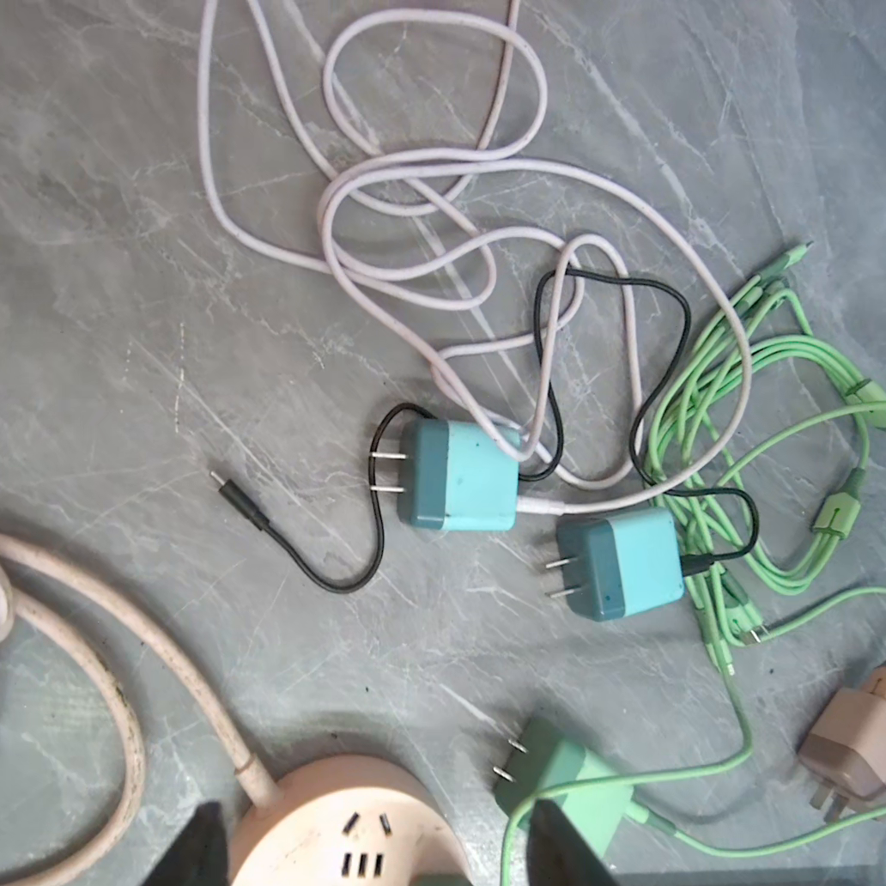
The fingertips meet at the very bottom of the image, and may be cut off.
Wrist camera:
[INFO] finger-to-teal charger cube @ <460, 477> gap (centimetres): 15.2
